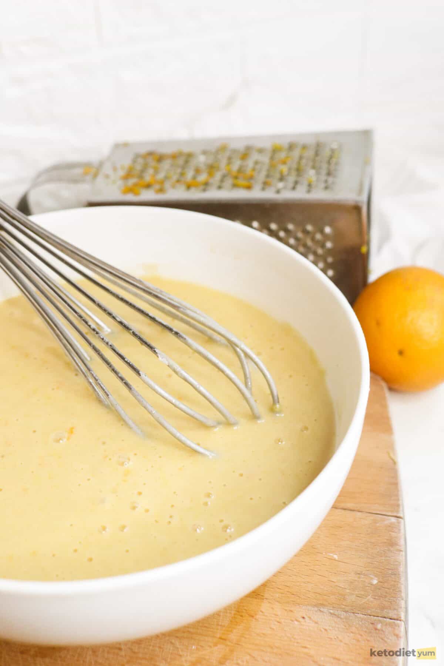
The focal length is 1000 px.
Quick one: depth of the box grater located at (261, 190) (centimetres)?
63.8 centimetres

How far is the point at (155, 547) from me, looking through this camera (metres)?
0.463 metres

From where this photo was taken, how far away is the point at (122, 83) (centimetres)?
82.3 centimetres

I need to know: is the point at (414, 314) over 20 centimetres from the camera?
Yes

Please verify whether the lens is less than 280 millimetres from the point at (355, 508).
No

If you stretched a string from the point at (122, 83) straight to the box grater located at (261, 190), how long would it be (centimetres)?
24.3 centimetres

